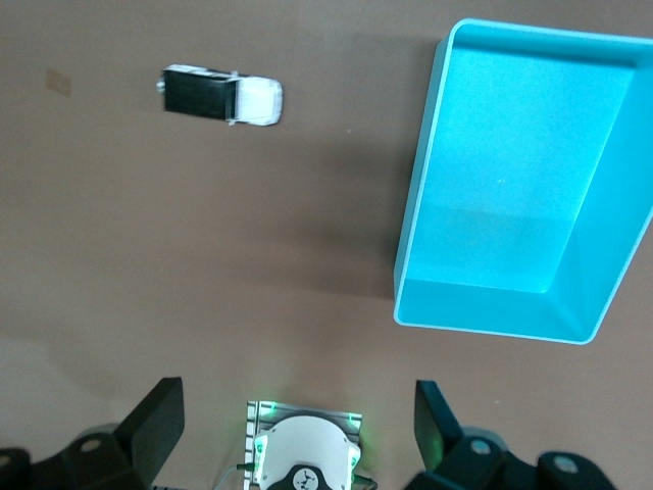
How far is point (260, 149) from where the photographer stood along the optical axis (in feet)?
1.613

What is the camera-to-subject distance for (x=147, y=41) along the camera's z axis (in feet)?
1.464

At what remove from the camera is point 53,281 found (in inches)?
23.17

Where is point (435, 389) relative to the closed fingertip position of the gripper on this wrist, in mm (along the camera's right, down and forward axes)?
(48, -10, -26)

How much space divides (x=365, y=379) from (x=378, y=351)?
60 mm

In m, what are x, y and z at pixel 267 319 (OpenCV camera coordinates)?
(-0.093, 0.109, 0.598)

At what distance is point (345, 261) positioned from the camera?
55.1cm

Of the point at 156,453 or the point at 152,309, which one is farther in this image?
the point at 152,309

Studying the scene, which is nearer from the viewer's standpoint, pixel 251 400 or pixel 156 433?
pixel 156 433

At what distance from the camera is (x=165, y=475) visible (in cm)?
76.4

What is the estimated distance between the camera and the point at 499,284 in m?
0.553

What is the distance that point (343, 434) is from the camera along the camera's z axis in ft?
2.218

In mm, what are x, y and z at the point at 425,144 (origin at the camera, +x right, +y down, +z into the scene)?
(100, -105, 406)

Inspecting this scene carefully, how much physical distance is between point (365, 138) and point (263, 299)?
27.3cm

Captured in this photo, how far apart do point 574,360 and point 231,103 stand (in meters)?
0.611

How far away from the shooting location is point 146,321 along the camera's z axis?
0.611m

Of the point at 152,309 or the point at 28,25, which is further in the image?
the point at 152,309

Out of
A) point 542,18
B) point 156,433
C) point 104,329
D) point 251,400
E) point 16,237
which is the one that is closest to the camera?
point 156,433

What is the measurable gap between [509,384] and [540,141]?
1.254 feet

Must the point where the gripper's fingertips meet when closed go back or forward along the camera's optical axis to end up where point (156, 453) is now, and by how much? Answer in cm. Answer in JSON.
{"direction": "back", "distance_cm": 3.7}

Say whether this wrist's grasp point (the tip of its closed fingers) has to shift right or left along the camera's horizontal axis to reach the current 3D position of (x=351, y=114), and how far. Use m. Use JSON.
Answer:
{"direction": "right", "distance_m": 0.038}

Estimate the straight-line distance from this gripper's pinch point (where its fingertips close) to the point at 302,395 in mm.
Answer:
531

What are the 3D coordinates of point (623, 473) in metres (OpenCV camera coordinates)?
(0.525, 0.403, 0.698)

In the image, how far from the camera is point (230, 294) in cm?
58.3

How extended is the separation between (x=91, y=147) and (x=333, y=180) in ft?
1.024

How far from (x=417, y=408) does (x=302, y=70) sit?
1.341ft

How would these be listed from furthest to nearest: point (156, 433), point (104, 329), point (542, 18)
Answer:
point (104, 329), point (542, 18), point (156, 433)
